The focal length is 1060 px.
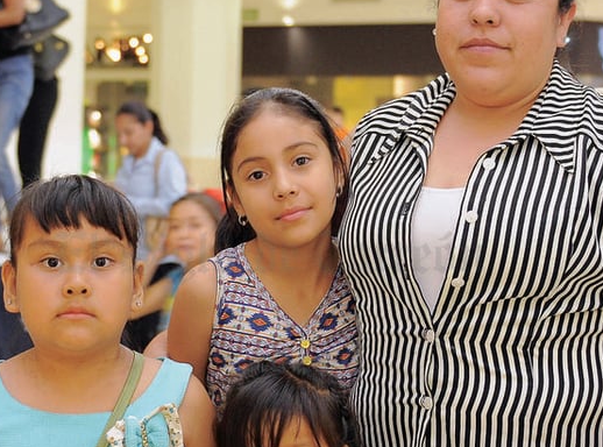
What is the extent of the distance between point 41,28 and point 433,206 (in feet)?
13.0

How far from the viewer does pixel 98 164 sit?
15802mm

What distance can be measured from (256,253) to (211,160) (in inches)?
416

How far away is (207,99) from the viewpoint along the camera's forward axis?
12.2m

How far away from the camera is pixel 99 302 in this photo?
4.55ft

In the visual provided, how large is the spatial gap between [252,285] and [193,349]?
5.2 inches

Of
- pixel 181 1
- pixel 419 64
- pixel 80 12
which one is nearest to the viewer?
pixel 80 12

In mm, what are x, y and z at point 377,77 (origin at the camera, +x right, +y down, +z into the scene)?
(1106, -2121, 15570)

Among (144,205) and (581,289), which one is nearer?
(581,289)

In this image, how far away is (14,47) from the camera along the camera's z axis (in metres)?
4.98

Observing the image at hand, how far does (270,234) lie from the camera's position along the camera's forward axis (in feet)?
5.13

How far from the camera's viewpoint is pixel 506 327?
1372 millimetres

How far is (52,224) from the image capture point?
4.59ft

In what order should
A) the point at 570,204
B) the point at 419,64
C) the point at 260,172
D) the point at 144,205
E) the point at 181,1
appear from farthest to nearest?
the point at 419,64 → the point at 181,1 → the point at 144,205 → the point at 260,172 → the point at 570,204

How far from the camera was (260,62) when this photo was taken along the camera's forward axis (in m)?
15.7

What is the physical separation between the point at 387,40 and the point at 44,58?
34.8 ft

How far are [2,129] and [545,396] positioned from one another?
13.6ft

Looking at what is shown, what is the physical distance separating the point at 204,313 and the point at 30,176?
3.86 metres

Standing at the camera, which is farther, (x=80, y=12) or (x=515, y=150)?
(x=80, y=12)

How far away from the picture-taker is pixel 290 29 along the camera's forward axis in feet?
51.1

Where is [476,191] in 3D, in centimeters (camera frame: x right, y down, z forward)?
(23, -4, 139)

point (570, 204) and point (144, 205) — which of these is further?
point (144, 205)

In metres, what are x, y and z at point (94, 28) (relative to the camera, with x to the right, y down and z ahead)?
(-3.02, -2.85, 15.55)
